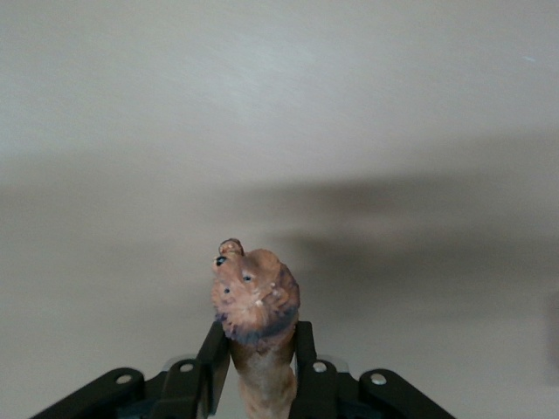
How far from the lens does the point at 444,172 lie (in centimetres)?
25.0

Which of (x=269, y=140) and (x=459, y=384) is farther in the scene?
(x=459, y=384)

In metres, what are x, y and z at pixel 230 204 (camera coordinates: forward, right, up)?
(0.268, -0.041, 0.007)

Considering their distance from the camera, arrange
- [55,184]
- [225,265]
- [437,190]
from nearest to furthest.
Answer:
[225,265], [437,190], [55,184]

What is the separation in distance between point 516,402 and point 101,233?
0.383 metres

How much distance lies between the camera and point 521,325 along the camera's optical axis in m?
0.273

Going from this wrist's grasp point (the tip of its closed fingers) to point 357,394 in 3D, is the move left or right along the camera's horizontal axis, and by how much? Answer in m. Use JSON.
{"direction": "right", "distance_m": 0.035}

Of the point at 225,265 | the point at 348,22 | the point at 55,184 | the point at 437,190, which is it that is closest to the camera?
the point at 225,265

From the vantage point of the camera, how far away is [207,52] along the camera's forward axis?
0.243 metres

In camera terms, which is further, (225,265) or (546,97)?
(546,97)

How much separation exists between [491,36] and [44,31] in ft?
1.042

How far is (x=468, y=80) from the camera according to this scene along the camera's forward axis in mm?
234

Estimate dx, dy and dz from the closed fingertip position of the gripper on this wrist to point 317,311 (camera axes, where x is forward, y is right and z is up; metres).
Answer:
(0.120, 0.040, -0.020)

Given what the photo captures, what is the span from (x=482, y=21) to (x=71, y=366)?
1.447 feet

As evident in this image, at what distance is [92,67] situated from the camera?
252 millimetres

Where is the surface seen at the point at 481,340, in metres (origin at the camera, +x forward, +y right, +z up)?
(0.279, 0.166, -0.105)

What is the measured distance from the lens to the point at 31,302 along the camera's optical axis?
0.304 metres

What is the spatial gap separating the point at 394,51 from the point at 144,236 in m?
0.237

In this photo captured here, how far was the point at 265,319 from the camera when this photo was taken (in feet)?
0.389

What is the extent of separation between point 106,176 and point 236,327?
20.8 centimetres

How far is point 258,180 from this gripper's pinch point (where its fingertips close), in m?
0.132

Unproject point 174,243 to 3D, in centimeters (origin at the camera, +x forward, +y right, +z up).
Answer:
(28.0, -8.9, -2.5)

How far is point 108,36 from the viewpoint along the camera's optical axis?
0.245m

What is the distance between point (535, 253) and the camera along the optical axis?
259 millimetres

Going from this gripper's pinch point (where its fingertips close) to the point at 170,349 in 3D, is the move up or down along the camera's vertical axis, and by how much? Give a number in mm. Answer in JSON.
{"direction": "down", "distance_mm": 61}

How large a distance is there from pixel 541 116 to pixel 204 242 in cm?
26.5
